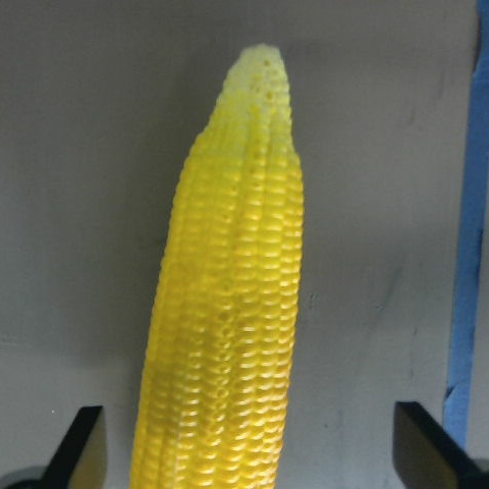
[INFO] the yellow corn located at <216, 376> range from camera: 14cm.
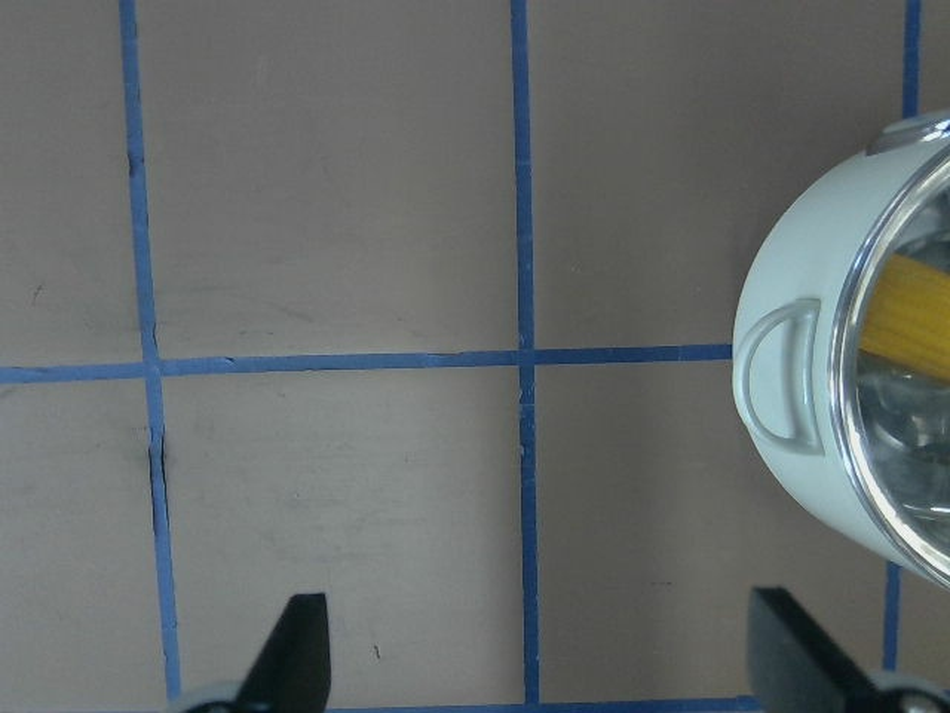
[INFO] the yellow corn located at <909, 311> range from camera: 34cm.
